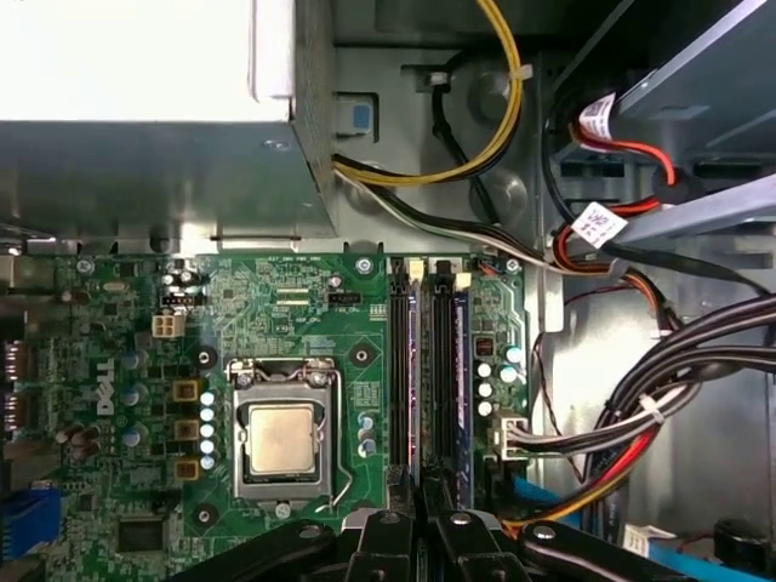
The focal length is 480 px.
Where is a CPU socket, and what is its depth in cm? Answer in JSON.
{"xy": [281, 434], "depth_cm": 22.3}
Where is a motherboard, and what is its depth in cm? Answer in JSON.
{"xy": [280, 327], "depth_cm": 23.0}
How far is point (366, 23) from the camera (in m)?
0.23
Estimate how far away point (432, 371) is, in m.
0.22
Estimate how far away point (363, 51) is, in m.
0.25
